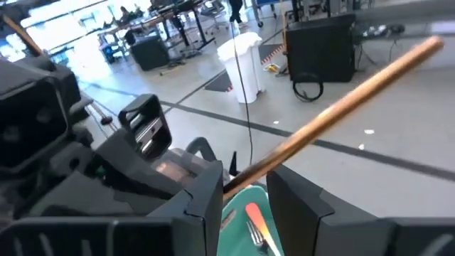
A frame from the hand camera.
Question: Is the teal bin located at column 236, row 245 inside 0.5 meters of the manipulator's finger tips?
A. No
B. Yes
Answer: B

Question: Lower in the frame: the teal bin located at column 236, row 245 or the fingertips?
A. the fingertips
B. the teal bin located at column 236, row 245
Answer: B

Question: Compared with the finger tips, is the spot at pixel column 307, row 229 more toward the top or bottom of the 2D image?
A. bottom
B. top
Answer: A

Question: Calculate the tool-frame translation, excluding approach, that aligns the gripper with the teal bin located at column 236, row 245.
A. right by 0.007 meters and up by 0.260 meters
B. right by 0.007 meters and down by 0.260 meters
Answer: B

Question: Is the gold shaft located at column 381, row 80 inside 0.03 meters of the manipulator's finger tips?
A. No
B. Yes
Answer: A

